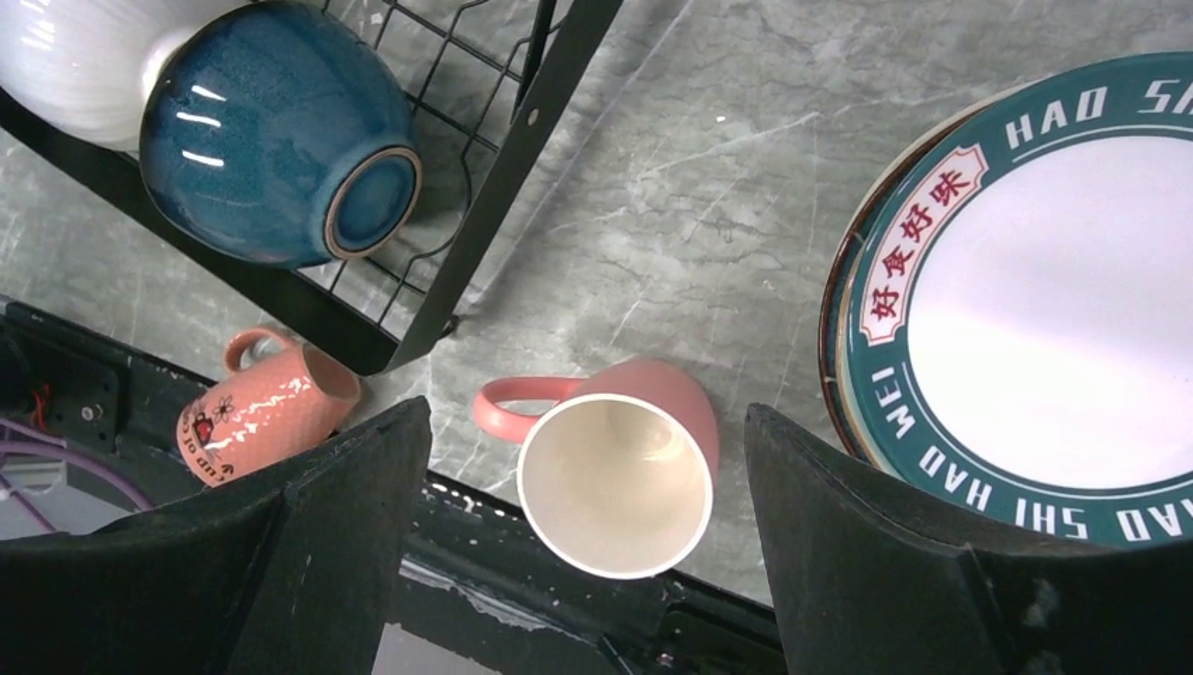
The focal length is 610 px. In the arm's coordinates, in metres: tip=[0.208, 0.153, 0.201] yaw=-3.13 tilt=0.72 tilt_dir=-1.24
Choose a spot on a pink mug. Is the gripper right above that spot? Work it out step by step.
Pink mug: pixel (619, 456)
Where the gripper would land: (693, 304)
Gap right in the picture ≈ -0.031 m
Gap up in the picture ≈ -0.076 m
Picture right, in the arm's axes = (cos(yaw), sin(yaw)) = (cos(-3.13), sin(-3.13)) = (-1.000, -0.012)
Picture up, in the arm's axes = (-sin(yaw), cos(yaw)) = (0.012, -1.000)
Move = gap right × picture right + gap up × picture up = -0.031 × (-1.000, -0.012) + (-0.076) × (0.012, -1.000) = (0.030, 0.076) m
Goal = tip + move = (0.208, 0.153) + (0.030, 0.076) = (0.238, 0.229) m
Distance to move = √(0.030² + 0.076²) = 0.082 m
Lined up (within 0.02 m)? 0.082 ≥ 0.02, so no
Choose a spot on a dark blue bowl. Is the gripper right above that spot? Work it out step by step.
Dark blue bowl: pixel (279, 158)
Where the gripper would land: (693, 304)
Gap right in the picture ≈ -0.152 m
Gap up in the picture ≈ 0.070 m
Picture right, in the arm's axes = (cos(yaw), sin(yaw)) = (cos(-3.13), sin(-3.13)) = (-1.000, -0.012)
Picture up, in the arm's axes = (-sin(yaw), cos(yaw)) = (0.012, -1.000)
Move = gap right × picture right + gap up × picture up = -0.152 × (-1.000, -0.012) + 0.070 × (0.012, -1.000) = (0.153, -0.068) m
Goal = tip + move = (0.208, 0.153) + (0.153, -0.068) = (0.361, 0.085) m
Distance to move = √(0.153² + (-0.068)²) = 0.167 m
Lined up (within 0.02 m)? 0.167 ≥ 0.02, so no
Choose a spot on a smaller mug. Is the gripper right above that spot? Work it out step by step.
Smaller mug: pixel (275, 408)
Where the gripper would land: (693, 304)
Gap right in the picture ≈ -0.226 m
Gap up in the picture ≈ -0.060 m
Picture right, in the arm's axes = (cos(yaw), sin(yaw)) = (cos(-3.13), sin(-3.13)) = (-1.000, -0.012)
Picture up, in the arm's axes = (-sin(yaw), cos(yaw)) = (0.012, -1.000)
Move = gap right × picture right + gap up × picture up = -0.226 × (-1.000, -0.012) + (-0.060) × (0.012, -1.000) = (0.225, 0.063) m
Goal = tip + move = (0.208, 0.153) + (0.225, 0.063) = (0.433, 0.216) m
Distance to move = √(0.225² + 0.063²) = 0.234 m
Lined up (within 0.02 m)? 0.234 ≥ 0.02, so no
